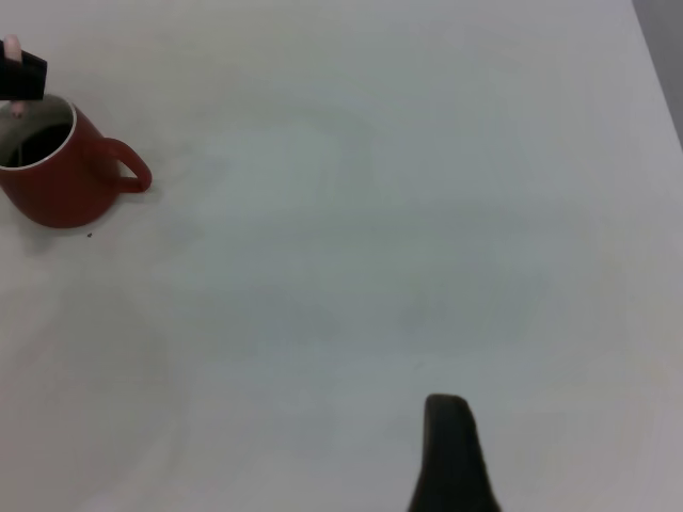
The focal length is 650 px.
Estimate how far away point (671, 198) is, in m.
0.570
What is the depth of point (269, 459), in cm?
47.5
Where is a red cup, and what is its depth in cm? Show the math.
Position in the image: (60, 187)
Endpoints: (25, 214), (92, 123)
Size in the image = √((92 - 25)² + (214 - 123)²) = 113 px
True size ≈ 10.0 cm
Distance = focal length · true size / size in the image = 650 · 10.0 / 113 = 57.5 cm
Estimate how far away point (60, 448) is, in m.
0.487
